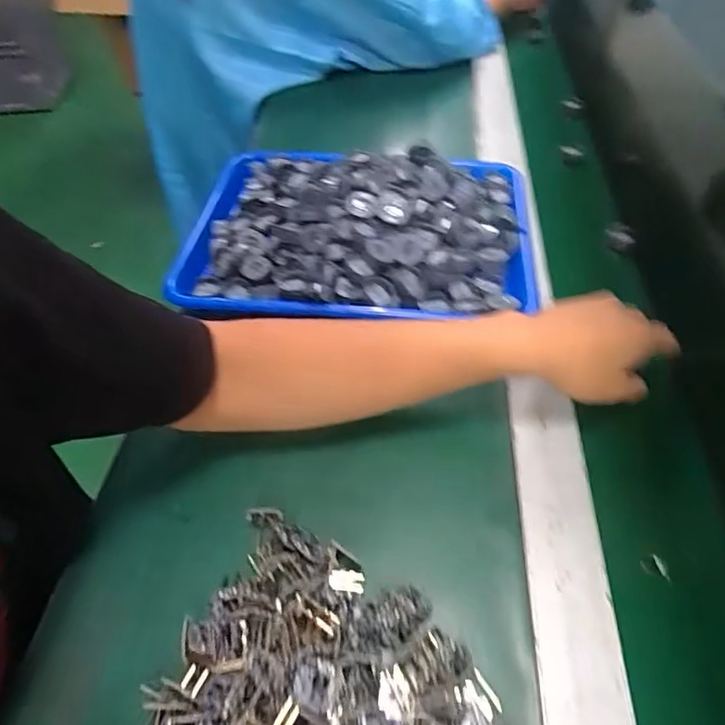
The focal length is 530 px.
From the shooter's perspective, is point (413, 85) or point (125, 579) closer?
point (125, 579)

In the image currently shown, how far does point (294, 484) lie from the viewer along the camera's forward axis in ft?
1.27

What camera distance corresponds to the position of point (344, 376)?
0.36 meters

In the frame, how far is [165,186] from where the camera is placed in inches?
43.64

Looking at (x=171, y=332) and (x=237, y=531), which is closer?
(x=171, y=332)

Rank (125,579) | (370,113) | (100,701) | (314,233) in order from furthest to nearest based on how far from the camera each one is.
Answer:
(370,113)
(314,233)
(125,579)
(100,701)

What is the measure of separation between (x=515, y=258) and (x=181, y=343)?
312mm

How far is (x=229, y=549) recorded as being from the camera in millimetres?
366

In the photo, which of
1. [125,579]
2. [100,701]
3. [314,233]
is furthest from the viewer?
[314,233]

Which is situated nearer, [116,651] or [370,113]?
[116,651]

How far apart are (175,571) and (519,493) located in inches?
9.27

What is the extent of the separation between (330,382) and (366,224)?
0.20 metres

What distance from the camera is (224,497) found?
0.38 m

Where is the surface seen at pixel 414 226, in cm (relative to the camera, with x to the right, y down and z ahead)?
(5.0, -13.1, 49.8)

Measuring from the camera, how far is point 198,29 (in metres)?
0.76

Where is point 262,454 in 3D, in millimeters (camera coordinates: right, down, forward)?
(-73, 67, 400)

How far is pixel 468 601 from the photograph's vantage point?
342 mm

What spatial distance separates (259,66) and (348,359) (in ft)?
2.04

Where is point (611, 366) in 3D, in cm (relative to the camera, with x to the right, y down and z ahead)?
(17.8, 0.2, 37.0)

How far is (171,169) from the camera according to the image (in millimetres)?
1074

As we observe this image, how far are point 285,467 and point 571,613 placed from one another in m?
0.21

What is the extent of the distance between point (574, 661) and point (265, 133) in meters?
0.79

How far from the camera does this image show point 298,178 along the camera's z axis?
22.33 inches
